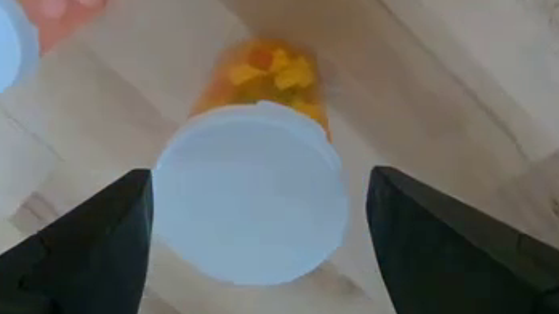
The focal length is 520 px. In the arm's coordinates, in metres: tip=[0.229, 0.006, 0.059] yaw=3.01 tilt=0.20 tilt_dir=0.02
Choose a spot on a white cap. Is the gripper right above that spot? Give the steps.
White cap: pixel (247, 193)
Going straight down, the gripper lands at: (262, 179)
Gap right in the image ≈ -0.004 m
Gap up in the image ≈ -0.003 m
Image right, in the arm's axes = (cos(yaw), sin(yaw)) = (cos(3.01), sin(3.01)) = (-0.991, 0.131)
Image up, in the arm's axes = (-sin(yaw), cos(yaw)) = (-0.131, -0.991)
Move = gap right · image right + gap up · image up = -0.004 · (-0.991, 0.131) + (-0.003) · (-0.131, -0.991) = (0.004, 0.002) m
New position = tip + move = (0.229, 0.006) + (0.004, 0.002) = (0.233, 0.008) m
Length of the move = √(0.004² + 0.002²) = 0.004 m
Lined up (within 0.02 m)? 0.004 < 0.02, so yes
